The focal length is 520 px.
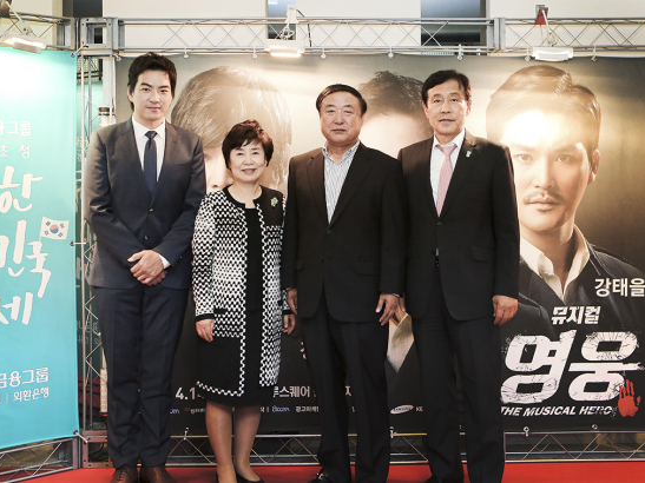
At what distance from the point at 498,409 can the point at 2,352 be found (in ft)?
9.42

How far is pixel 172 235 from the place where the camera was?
111 inches

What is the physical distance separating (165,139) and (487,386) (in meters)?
2.21

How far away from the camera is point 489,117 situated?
3.55m

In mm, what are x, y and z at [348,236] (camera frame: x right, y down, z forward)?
(131, -27, 2659)

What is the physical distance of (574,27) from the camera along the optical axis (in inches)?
168

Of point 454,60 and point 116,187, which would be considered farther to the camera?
point 454,60

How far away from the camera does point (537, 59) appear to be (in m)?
3.47

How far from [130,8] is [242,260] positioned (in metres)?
3.10

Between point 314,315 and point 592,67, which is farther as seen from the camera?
point 592,67

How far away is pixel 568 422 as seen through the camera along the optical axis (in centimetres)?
351

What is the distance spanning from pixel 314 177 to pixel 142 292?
1.15 metres

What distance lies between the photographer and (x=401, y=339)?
357cm

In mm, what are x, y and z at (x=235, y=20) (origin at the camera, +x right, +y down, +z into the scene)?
(-583, -1474, 3443)

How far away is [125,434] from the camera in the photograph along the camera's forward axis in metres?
2.79

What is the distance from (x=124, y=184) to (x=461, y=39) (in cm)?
305

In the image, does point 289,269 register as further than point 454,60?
No

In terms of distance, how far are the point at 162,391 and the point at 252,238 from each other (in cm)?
100

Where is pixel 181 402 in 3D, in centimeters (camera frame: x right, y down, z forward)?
(-94, 107, 342)

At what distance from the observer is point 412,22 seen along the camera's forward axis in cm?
353

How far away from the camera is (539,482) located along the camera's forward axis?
10.3ft
